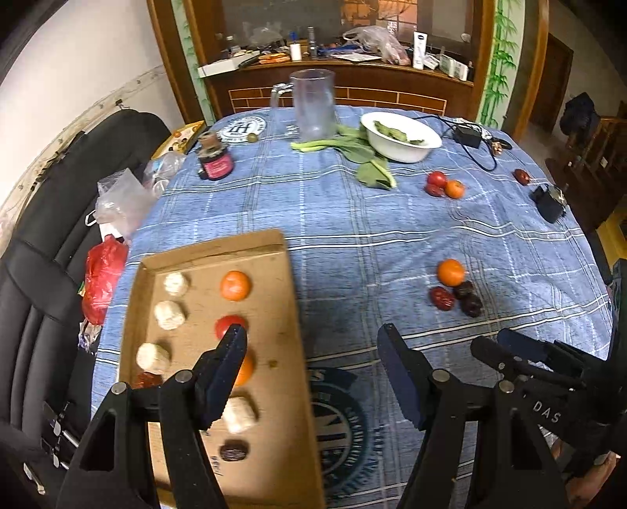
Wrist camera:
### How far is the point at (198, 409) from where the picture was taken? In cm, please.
That's 6.1 centimeters.

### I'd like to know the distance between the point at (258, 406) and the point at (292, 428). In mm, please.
Just about 39 millimeters.

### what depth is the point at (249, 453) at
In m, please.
It's about 0.172 meters away.

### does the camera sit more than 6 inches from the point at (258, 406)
yes

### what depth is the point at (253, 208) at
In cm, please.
Somewhere near 34.6 centimeters.

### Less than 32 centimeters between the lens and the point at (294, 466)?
yes

